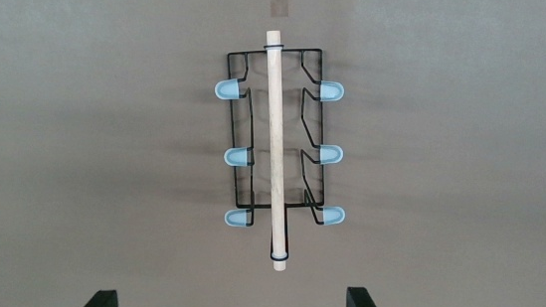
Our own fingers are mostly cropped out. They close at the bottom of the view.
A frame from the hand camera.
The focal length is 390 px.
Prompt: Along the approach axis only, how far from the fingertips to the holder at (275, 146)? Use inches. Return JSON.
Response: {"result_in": 8.8}

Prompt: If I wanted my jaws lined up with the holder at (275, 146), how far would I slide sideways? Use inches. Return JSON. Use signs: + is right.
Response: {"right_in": 1.1}

